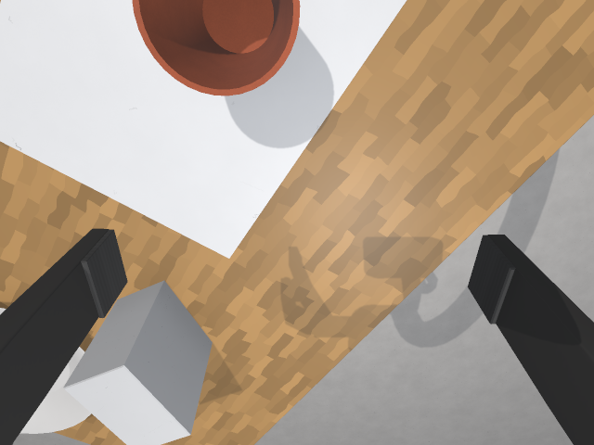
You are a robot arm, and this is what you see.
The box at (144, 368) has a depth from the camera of 27.6 centimeters.
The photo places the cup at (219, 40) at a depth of 25.1 centimeters.
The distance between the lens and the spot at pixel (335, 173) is 30.2 centimeters.
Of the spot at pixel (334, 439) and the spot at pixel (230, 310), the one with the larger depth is the spot at pixel (334, 439).
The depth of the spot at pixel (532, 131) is 29.0 centimeters.
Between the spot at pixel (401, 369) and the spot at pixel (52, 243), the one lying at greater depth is the spot at pixel (401, 369).
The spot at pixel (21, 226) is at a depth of 31.7 centimeters.
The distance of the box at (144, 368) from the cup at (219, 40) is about 23.9 centimeters.
